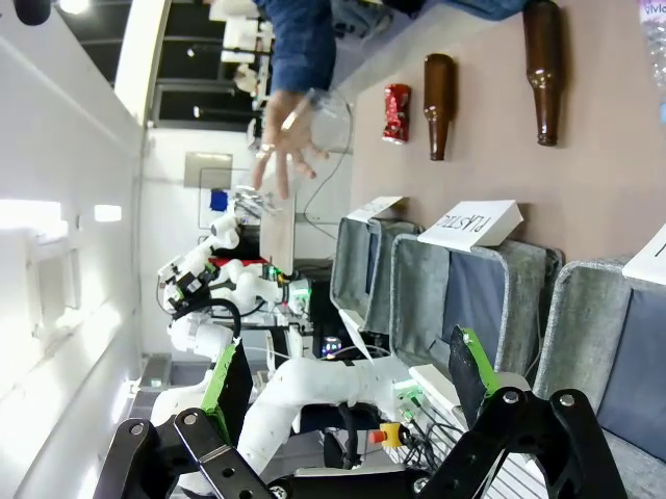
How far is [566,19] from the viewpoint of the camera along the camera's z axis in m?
0.31

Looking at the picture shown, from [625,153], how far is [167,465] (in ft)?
1.37

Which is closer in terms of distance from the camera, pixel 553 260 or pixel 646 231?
pixel 646 231

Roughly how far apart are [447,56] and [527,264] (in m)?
0.38

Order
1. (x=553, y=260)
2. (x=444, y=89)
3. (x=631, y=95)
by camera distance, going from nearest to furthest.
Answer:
(x=631, y=95), (x=553, y=260), (x=444, y=89)

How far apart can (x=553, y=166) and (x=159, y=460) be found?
470mm

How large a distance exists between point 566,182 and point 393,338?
0.37 meters

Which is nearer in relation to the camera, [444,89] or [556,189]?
[556,189]

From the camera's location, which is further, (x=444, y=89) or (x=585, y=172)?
(x=444, y=89)

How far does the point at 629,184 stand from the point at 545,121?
122 mm

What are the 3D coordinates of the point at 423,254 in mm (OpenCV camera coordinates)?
(151, -9, 581)

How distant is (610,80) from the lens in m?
0.27

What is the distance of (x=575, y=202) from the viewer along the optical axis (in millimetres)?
353

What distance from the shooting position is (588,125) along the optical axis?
32.1 centimetres

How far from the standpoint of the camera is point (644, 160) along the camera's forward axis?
0.832 feet

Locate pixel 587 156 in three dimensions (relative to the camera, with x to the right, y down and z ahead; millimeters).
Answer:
(283, -112, 333)

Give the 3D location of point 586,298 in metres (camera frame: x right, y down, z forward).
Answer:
(0.235, 0.035, 0.286)

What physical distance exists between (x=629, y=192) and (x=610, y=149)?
51 millimetres

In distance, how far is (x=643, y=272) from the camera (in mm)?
187

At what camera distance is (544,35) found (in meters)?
0.32

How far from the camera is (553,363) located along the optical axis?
0.965ft

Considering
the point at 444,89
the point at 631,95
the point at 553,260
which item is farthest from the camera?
the point at 444,89

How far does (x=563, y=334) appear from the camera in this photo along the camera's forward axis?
0.29m
